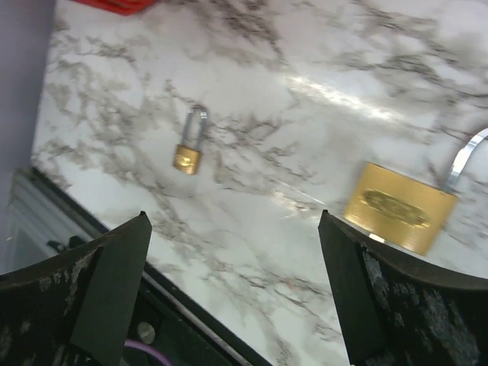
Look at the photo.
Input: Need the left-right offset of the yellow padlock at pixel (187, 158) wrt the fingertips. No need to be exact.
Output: Something like 0.06 m left.
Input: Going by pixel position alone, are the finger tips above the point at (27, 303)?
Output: Yes.
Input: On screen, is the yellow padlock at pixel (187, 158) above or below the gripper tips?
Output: The yellow padlock at pixel (187, 158) appears above the gripper tips in the picture.
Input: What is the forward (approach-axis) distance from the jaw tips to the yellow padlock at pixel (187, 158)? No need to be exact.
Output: About 0.15 m, forward only.
